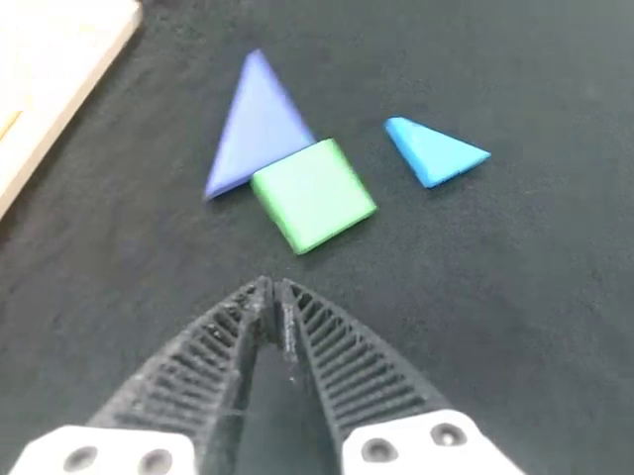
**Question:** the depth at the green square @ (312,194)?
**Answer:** 6.8 inches

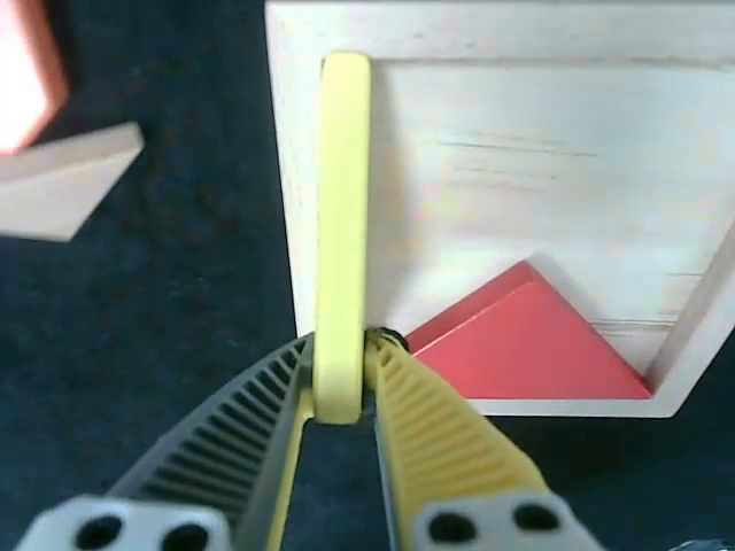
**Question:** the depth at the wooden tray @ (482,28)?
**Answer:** 3.5 inches

